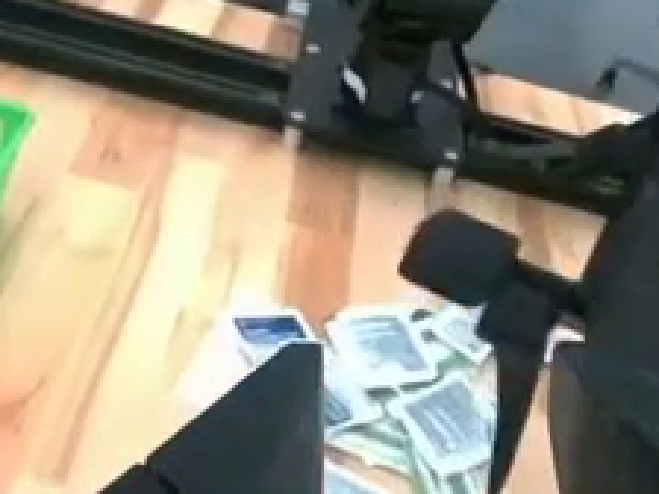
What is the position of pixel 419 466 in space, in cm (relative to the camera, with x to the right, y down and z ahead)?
(4.2, 10.2, 44.6)

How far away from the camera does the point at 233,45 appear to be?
69.4 centimetres

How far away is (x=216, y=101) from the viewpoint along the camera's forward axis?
0.651m

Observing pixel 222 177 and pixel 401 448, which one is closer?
pixel 401 448

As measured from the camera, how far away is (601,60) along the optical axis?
2.921 m

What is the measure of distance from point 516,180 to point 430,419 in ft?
0.816

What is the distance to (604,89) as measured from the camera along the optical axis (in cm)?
278.7

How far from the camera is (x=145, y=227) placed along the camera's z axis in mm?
541

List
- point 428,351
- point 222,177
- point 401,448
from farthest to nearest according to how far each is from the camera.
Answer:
point 222,177
point 428,351
point 401,448

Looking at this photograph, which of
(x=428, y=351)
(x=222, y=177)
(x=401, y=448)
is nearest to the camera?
(x=401, y=448)

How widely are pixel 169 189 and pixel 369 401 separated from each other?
19.0cm

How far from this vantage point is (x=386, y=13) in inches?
23.65

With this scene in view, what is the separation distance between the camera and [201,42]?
2.265ft

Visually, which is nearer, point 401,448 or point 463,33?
point 401,448

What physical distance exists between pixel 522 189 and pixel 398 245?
13.1 centimetres

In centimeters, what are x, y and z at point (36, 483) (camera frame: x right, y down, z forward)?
(-11.9, 9.6, 39.2)

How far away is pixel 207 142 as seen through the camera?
0.626m

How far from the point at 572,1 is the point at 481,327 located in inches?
123.92

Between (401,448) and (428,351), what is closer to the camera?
(401,448)

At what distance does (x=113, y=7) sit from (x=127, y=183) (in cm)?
23.5

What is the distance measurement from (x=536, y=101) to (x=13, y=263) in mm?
462

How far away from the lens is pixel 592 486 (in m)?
0.091

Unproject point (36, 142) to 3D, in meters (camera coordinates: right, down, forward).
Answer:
(-0.177, -0.064, 0.580)
